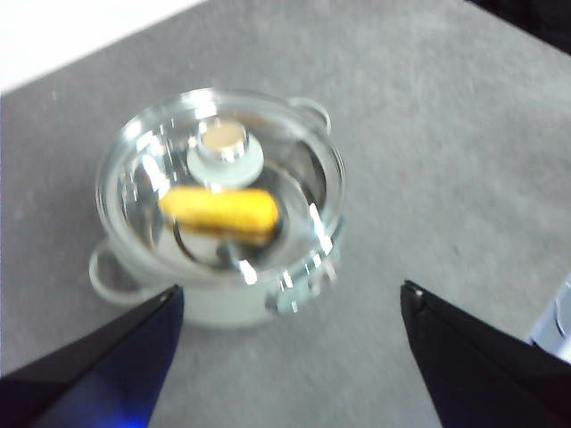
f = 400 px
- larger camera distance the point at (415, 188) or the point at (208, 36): the point at (208, 36)
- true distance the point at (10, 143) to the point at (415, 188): 59cm
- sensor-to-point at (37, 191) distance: 55cm
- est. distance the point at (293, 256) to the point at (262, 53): 48cm
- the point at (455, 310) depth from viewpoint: 11cm
